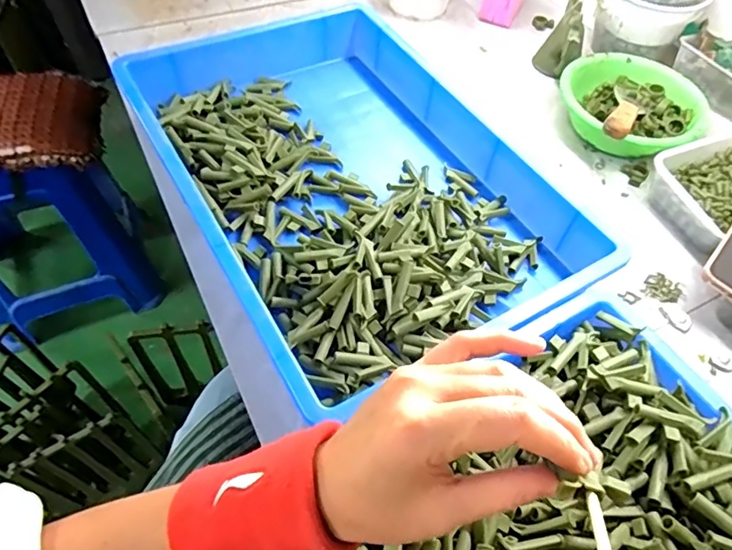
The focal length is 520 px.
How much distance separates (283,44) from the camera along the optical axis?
77.1 cm

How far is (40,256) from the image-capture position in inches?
60.02

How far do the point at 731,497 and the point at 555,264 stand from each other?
0.989 feet

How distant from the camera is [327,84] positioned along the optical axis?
0.787 m

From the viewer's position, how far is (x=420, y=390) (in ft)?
0.757

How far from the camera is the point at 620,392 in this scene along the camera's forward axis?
43.0cm

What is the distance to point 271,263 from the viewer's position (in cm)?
55.4

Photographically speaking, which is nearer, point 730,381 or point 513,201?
point 730,381

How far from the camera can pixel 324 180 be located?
0.650 meters

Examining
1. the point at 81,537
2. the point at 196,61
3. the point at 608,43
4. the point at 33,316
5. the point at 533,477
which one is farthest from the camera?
the point at 33,316

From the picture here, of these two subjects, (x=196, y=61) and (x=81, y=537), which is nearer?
(x=81, y=537)

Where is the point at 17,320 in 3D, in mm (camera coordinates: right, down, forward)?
(-829, 108, 1271)

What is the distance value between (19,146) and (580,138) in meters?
1.017

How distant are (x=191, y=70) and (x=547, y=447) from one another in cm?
68.8

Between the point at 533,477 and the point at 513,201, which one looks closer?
the point at 533,477

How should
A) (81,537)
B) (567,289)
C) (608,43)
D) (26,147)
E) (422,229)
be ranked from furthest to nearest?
1. (26,147)
2. (608,43)
3. (422,229)
4. (567,289)
5. (81,537)

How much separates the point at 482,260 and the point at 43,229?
140.7 centimetres

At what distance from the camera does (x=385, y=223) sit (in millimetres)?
583

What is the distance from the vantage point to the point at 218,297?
1.855ft

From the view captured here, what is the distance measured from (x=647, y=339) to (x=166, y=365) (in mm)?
1212

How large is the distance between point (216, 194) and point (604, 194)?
49.8 cm

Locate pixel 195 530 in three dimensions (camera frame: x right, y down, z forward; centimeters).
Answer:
(-8.7, 13.0, 26.5)

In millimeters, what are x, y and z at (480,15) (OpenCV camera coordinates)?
(208, -469, 935)
